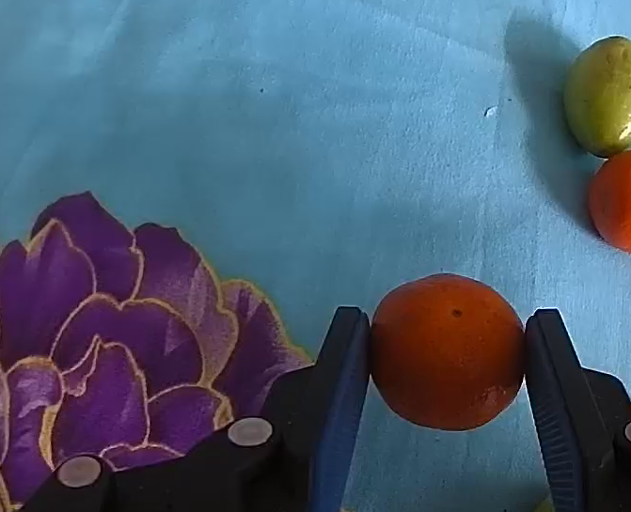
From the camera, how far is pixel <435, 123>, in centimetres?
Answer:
The camera is 19.7 cm from pixel <435, 123>.
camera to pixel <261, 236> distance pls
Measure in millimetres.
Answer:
About 174 mm from the camera.
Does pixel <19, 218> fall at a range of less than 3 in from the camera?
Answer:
No
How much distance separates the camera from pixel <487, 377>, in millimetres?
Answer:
Pixel <487, 377> sits about 112 mm away.
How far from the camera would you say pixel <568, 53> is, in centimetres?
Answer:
I'd say 21.8 cm.
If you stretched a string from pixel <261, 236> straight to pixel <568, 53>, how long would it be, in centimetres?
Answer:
About 15.4 cm, straight-line.
